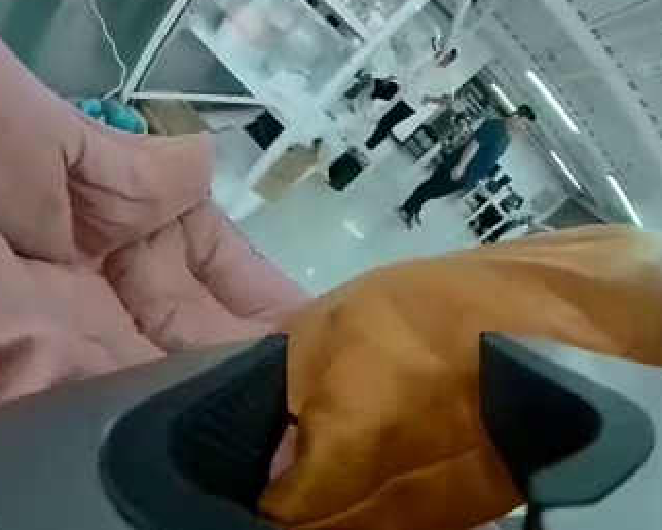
**What's the distance from my viewpoint to the point at (387, 237) in feet?**
8.8

**What's the range from the camera to the point at (253, 33) in feet?**
2.7

**the camera and the point at (235, 198) less than 7 feet apart?**
Yes.

